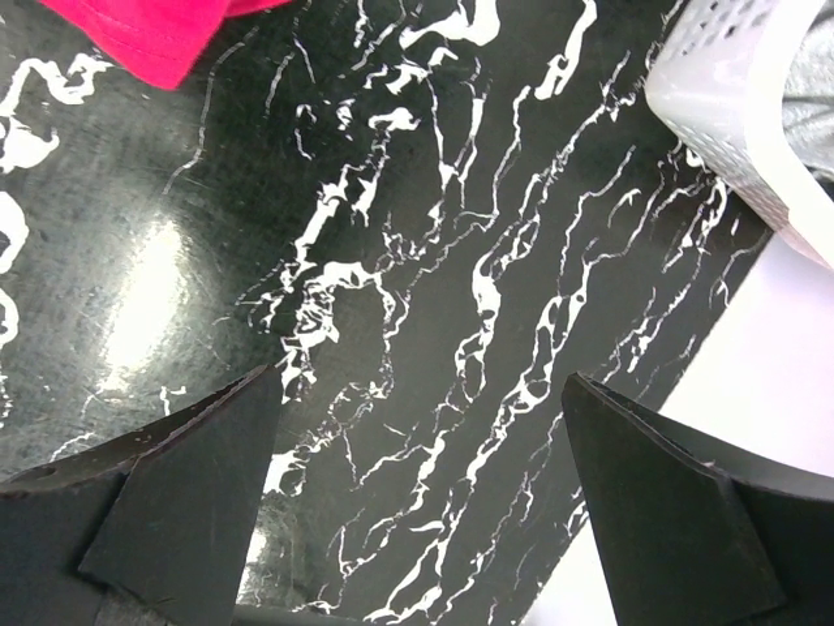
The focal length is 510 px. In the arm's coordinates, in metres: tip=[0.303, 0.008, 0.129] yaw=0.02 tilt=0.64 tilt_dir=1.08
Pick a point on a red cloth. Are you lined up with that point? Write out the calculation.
Red cloth: at (158, 38)
Where the gripper would land if lowered straight down: (337, 286)
Offset right in the image ≈ -0.063 m
Offset up in the image ≈ 0.103 m
Image right, in the arm's axes = (cos(yaw), sin(yaw)) = (cos(0.02), sin(0.02)) = (1.000, 0.020)
Image up, in the arm's axes = (-sin(yaw), cos(yaw)) = (-0.020, 1.000)
Move = offset right × image right + offset up × image up = -0.063 × (1.000, 0.020) + 0.103 × (-0.020, 1.000) = (-0.065, 0.102) m
Target = tip + move = (0.303, 0.008) + (-0.065, 0.102) = (0.238, 0.110) m
Distance to move = √((-0.065)² + 0.102²) = 0.121 m
Lined up (within 0.02 m)? 0.121 ≥ 0.02, so no
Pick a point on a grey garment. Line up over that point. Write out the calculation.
Grey garment: at (809, 88)
Where the gripper would land if lowered straight down: (337, 286)
Offset right in the image ≈ 0.228 m
Offset up in the image ≈ 0.091 m
Image right, in the arm's axes = (cos(yaw), sin(yaw)) = (cos(0.02), sin(0.02)) = (1.000, 0.020)
Image up, in the arm's axes = (-sin(yaw), cos(yaw)) = (-0.020, 1.000)
Move = offset right × image right + offset up × image up = 0.228 × (1.000, 0.020) + 0.091 × (-0.020, 1.000) = (0.226, 0.096) m
Target = tip + move = (0.303, 0.008) + (0.226, 0.096) = (0.529, 0.104) m
Distance to move = √(0.226² + 0.096²) = 0.246 m
Lined up before moving (within 0.02 m)? 0.246 ≥ 0.02, so no
